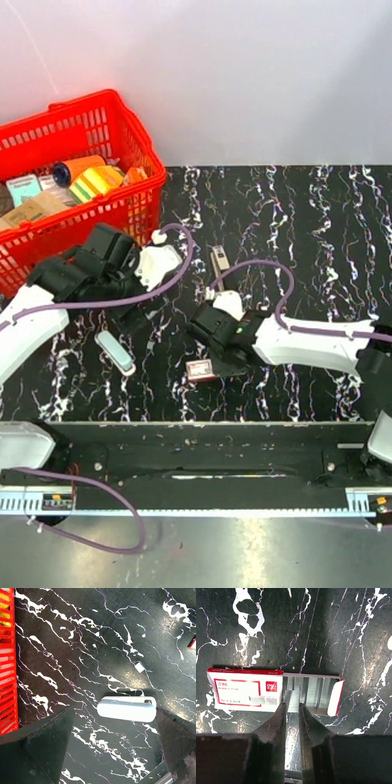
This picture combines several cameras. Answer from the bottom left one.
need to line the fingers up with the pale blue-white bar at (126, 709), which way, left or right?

right

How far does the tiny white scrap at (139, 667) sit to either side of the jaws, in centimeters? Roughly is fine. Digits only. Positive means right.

+4

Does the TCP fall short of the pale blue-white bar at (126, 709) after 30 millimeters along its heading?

Yes

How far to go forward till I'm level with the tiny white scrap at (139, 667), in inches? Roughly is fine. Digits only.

5

